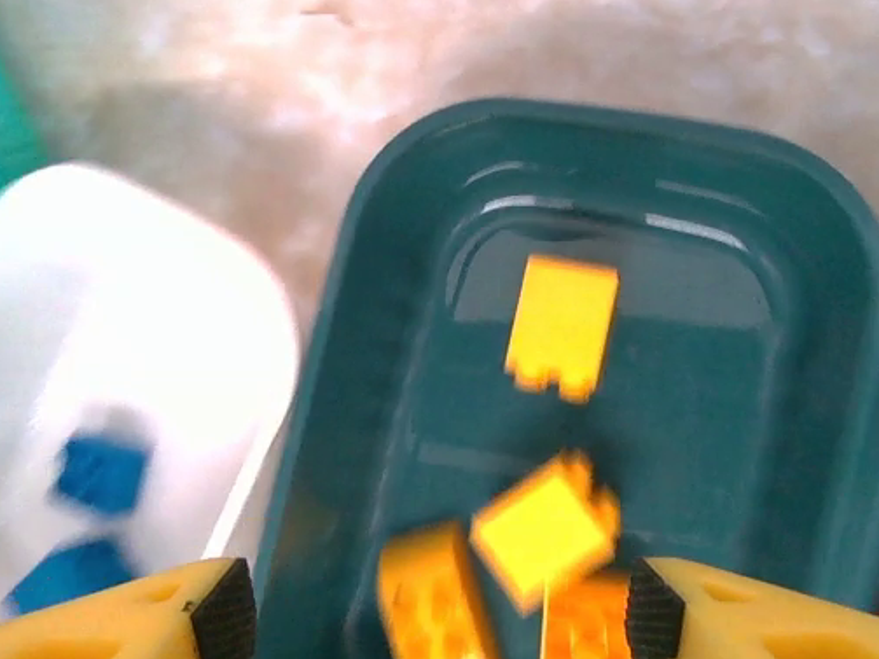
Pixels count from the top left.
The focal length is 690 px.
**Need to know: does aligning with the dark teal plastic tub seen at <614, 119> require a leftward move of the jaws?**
No.

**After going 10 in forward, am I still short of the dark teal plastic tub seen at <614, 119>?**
No.

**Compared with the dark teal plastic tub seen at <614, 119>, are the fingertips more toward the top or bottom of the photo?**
Bottom.

